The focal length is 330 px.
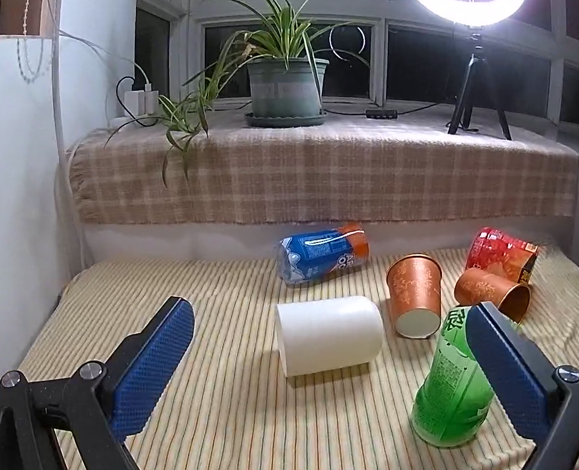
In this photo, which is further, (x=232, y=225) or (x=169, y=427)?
(x=232, y=225)

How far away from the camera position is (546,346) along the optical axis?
0.961ft

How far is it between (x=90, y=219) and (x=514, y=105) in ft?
5.018

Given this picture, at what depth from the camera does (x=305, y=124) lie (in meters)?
0.528

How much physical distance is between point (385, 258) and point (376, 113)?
337mm

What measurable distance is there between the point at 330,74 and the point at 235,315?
102.5 cm

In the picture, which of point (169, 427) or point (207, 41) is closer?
point (169, 427)

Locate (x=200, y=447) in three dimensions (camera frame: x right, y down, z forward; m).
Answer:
(-0.082, 0.186, 0.235)

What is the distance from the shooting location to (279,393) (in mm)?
294

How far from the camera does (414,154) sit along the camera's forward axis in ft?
1.482

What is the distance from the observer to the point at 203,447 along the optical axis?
9.27 inches

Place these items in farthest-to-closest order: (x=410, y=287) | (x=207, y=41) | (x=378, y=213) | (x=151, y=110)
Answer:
1. (x=207, y=41)
2. (x=151, y=110)
3. (x=378, y=213)
4. (x=410, y=287)

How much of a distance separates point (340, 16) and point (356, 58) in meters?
0.178

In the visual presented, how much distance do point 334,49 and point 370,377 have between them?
1.128m

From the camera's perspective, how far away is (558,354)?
27.3 centimetres

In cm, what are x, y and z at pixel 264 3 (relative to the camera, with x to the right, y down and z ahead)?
(-11.2, -81.9, 95.8)

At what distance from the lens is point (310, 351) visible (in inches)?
11.06

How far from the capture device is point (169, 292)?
0.445m

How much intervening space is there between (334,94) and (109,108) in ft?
2.749

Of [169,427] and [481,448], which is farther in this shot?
[169,427]

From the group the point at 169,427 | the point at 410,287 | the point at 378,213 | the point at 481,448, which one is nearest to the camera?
the point at 481,448

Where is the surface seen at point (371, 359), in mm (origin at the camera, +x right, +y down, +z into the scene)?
(78, 124, 300)

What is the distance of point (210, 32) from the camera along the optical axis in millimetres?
1028
